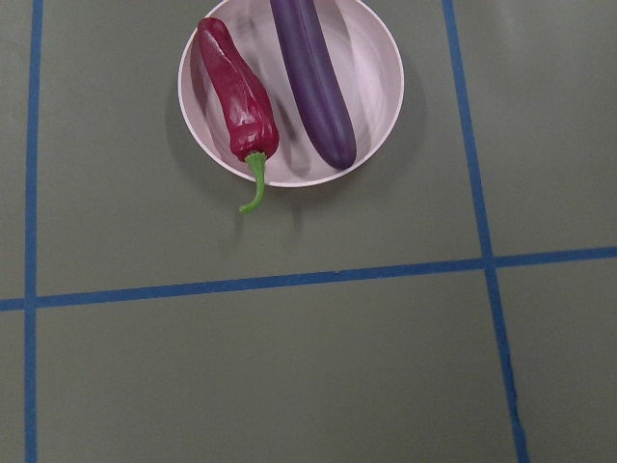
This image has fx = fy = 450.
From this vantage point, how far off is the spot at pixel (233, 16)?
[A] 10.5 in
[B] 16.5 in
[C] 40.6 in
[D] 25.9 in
[B]
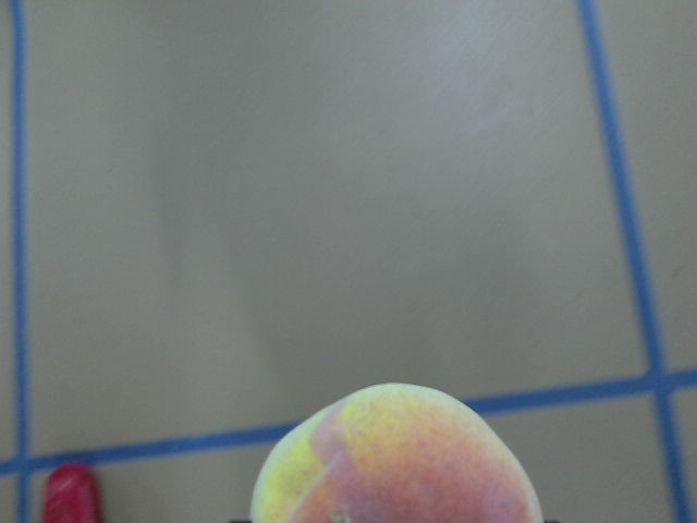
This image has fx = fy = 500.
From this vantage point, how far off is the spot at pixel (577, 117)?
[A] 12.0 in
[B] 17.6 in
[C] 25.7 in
[A]
